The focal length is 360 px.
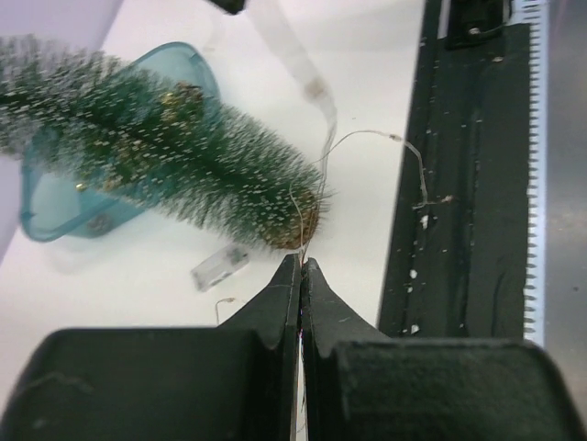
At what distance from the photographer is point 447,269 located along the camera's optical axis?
390 mm

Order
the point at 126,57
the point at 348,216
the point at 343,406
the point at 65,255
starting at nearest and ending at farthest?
1. the point at 343,406
2. the point at 348,216
3. the point at 65,255
4. the point at 126,57

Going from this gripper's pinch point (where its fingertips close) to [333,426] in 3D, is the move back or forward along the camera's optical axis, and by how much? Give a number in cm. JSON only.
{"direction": "back", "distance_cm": 10.4}

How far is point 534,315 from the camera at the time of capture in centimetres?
34.7

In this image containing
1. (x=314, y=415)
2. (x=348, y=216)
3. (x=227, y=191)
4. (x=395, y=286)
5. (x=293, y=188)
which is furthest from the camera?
(x=348, y=216)

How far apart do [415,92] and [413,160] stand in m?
0.11

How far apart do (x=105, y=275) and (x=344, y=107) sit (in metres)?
0.45

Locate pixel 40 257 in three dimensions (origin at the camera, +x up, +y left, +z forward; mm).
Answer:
(-65, 461, 635)

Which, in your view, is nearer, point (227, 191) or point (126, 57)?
point (227, 191)

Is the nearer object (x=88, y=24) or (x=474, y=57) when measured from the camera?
(x=474, y=57)

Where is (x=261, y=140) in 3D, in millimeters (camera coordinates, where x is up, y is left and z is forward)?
(75, 34, 334)

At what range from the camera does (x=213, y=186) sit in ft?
0.98

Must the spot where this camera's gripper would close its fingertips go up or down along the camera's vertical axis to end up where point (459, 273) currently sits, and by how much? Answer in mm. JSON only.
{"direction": "down", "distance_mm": 37}

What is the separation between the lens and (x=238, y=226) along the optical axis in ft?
1.14

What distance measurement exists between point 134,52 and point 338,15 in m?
0.45

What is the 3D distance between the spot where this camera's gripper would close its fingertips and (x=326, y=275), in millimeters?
296

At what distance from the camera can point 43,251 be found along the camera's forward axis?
2.097 feet

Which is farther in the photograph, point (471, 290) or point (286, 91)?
point (286, 91)

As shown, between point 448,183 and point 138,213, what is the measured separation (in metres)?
0.47

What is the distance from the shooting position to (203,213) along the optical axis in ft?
1.06

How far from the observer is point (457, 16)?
493 millimetres

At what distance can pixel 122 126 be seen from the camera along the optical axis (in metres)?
0.24

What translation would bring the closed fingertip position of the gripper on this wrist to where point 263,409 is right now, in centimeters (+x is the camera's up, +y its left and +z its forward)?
(-0.8, 0.6, -9.8)

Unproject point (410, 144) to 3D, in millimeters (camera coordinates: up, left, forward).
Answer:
(99, -145, 462)

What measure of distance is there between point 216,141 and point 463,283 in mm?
289

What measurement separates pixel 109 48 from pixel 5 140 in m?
0.74

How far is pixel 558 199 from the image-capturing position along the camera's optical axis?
0.38 m
